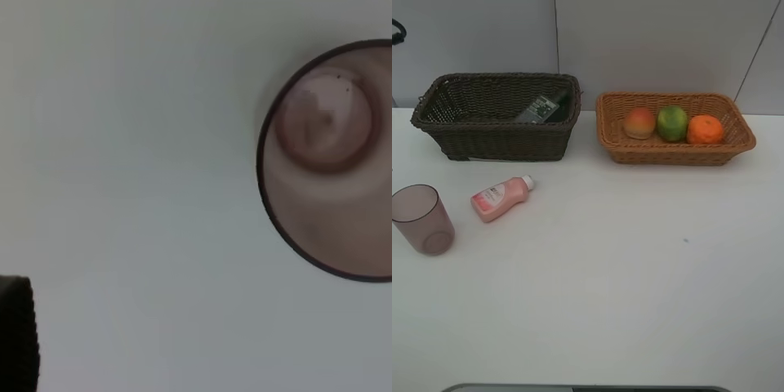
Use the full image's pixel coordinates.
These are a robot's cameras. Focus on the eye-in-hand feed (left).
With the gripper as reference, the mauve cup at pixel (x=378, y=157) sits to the right.
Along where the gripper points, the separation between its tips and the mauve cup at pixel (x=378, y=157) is 14.9 centimetres.
